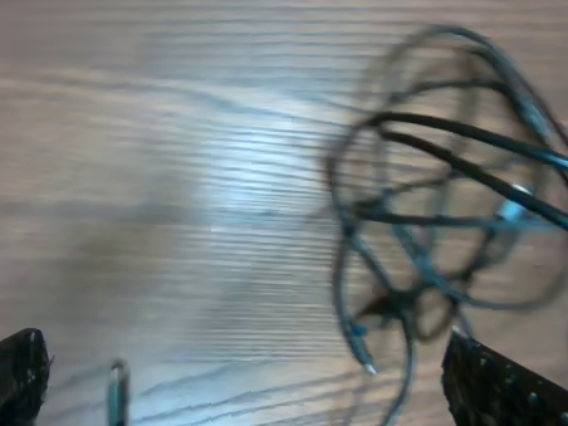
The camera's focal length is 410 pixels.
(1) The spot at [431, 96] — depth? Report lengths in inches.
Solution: 10.5 inches
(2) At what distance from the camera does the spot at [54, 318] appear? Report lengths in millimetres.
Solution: 215 millimetres
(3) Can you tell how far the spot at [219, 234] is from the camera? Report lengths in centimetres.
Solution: 23.6 centimetres
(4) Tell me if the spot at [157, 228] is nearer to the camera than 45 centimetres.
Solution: yes
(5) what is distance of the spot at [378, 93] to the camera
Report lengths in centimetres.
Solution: 25.7 centimetres
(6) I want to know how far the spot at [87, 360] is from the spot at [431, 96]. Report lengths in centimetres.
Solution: 26.1 centimetres
